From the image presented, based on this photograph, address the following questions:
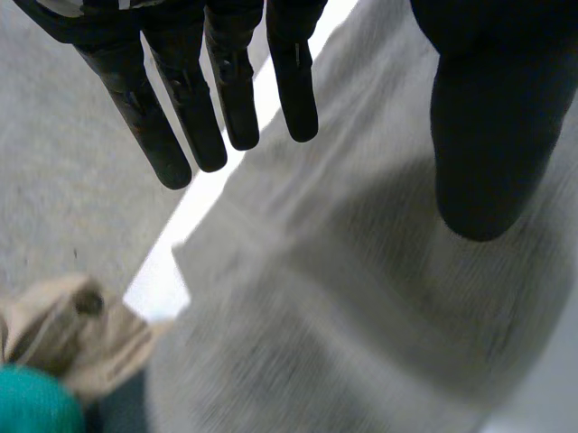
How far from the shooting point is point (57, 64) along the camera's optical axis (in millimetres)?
544

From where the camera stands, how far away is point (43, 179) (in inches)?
21.32

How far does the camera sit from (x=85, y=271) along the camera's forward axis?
0.576 m

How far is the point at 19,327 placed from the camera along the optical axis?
0.781 ft

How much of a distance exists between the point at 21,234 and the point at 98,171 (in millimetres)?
146

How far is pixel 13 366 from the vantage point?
0.751ft

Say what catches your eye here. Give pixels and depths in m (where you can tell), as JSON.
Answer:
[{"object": "towel", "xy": [343, 299]}, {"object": "teal cloth", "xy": [32, 407], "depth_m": 0.173}]

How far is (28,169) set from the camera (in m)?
0.532

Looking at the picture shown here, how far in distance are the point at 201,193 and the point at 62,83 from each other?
27.4 centimetres

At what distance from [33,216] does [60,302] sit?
1.202 feet

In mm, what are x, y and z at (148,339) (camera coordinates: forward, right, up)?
(268, -107, -92)

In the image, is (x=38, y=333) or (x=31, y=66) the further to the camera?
(x=31, y=66)

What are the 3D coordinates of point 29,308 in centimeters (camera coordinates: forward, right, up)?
(25.1, -18.6, -6.3)

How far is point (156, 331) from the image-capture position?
0.270 m

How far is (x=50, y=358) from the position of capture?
24.7cm

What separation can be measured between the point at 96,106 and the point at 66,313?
1.425ft

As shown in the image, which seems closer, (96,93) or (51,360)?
(51,360)
